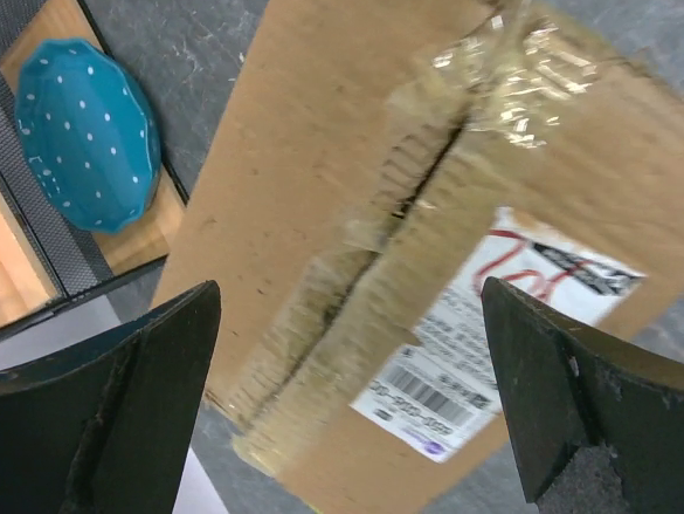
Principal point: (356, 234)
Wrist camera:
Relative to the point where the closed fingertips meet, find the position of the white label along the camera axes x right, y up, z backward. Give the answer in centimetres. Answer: (3.6, -5.2, -5.1)
